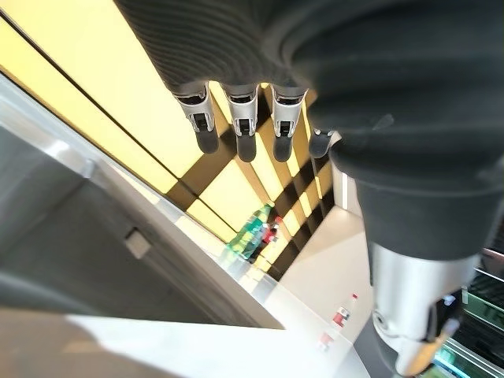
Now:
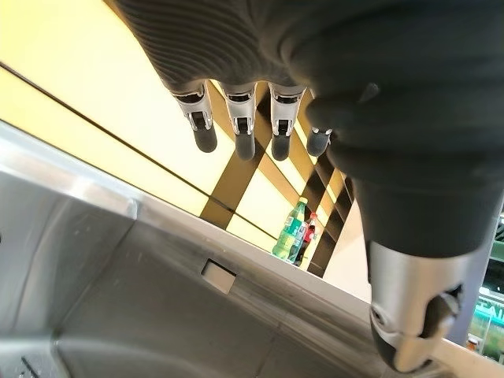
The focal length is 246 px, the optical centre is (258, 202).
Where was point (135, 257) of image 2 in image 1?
[76, 211]
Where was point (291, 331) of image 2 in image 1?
[175, 297]
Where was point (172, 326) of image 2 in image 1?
[87, 276]
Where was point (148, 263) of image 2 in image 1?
[85, 219]
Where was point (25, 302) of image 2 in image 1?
out of view
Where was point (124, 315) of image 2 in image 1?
[51, 259]
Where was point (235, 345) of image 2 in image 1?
[130, 300]
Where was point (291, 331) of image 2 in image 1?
[176, 296]
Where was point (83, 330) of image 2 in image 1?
[12, 264]
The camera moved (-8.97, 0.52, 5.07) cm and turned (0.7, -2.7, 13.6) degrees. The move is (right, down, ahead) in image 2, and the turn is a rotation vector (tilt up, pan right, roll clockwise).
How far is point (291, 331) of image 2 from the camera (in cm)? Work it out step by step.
In image 1: (175, 297)
Lens distortion: small
Corrected for the turn = (175, 297) rotated by (-0.7, 2.7, -13.6) degrees = (212, 315)
Disparity in x = 212 - 291 = -79 px
Pixels from centre = 212 - 258 = -46 px
Depth = (focal length * move right - pixels from centre * move ahead) / disparity = (246 * (-8.97) - (-46) * 5.07) / (-79) = (-2206.62 - (-233.22)) / (-79) = -1973.4 / (-79) = 25.0 cm
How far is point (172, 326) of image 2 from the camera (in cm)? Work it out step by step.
In image 1: (87, 276)
Lens distortion: small
Corrected for the turn = (87, 276) rotated by (-0.7, 2.7, -13.6) degrees = (125, 313)
Disparity in x = 125 - 172 = -47 px
Pixels from centre = 125 - 258 = -133 px
Depth = (focal length * move right - pixels from centre * move ahead) / disparity = (246 * (-8.97) - (-133) * 5.07) / (-47) = (-2206.62 - (-674.31)) / (-47) = -1532.31 / (-47) = 32.6 cm
